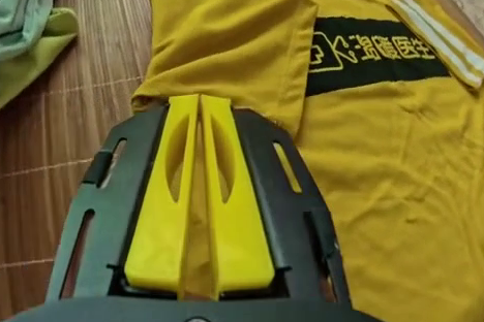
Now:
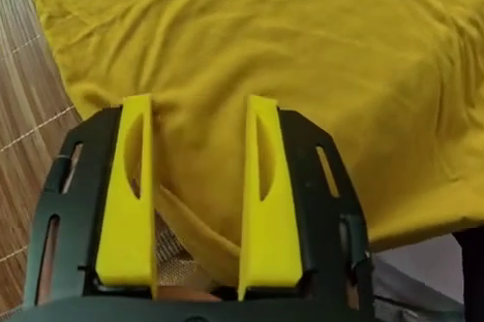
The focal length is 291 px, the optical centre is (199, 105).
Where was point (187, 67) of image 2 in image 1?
hidden
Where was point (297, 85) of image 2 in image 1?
out of view
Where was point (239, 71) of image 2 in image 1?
hidden
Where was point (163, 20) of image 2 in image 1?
hidden
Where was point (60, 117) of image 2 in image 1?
out of view
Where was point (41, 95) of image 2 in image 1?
hidden
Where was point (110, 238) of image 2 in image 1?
moved
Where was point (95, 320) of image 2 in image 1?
on the gripper
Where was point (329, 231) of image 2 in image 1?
on the gripper
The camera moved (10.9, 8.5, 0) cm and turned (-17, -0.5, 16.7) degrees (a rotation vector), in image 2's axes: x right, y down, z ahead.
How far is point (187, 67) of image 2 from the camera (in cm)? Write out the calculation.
Same point in image 1: hidden, so can't triangulate
Depth ≈ 18.3 cm
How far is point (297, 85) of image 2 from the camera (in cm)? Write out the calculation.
Same point in image 1: out of view, so can't triangulate
Depth ≈ 18.0 cm
